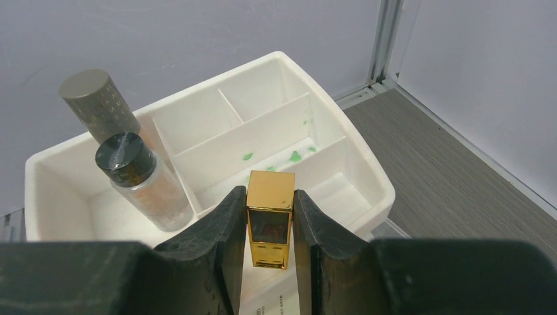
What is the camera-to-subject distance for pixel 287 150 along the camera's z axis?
0.271 meters

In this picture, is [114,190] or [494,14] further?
[494,14]

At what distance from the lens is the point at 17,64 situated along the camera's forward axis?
0.363 m

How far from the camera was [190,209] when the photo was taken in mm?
227

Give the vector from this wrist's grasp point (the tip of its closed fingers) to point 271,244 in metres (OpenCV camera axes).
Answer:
(0.001, 0.029, 0.009)

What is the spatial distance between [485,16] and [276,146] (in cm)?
39.6

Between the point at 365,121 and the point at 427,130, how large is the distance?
0.113m

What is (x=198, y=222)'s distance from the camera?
9.6 cm

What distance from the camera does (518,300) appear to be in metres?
0.030

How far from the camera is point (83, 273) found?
0.032 meters

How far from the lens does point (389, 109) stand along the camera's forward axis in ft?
1.884

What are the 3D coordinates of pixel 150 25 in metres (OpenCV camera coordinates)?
(-0.176, -0.192, 0.398)

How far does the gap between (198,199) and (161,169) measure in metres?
0.064

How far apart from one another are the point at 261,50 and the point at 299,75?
0.291m

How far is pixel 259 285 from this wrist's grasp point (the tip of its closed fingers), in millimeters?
73

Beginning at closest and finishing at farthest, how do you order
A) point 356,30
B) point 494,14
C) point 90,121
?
point 90,121
point 494,14
point 356,30

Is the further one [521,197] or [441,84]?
[441,84]

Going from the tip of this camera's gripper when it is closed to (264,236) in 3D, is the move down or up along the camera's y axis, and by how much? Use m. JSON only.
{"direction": "down", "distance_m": 0.022}

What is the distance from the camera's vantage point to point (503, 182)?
45.1cm

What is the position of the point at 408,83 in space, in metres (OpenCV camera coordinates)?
(0.286, -0.168, 0.607)

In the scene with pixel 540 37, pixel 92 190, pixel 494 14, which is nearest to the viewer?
pixel 92 190

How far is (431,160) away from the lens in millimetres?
489

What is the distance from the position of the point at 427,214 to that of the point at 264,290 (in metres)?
0.344

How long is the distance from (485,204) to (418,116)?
0.202 m

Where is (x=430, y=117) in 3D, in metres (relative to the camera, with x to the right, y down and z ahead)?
(0.302, -0.084, 0.548)

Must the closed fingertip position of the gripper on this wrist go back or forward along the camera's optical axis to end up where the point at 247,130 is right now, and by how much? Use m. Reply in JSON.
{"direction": "forward", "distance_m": 0.086}

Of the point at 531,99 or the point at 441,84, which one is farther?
the point at 441,84
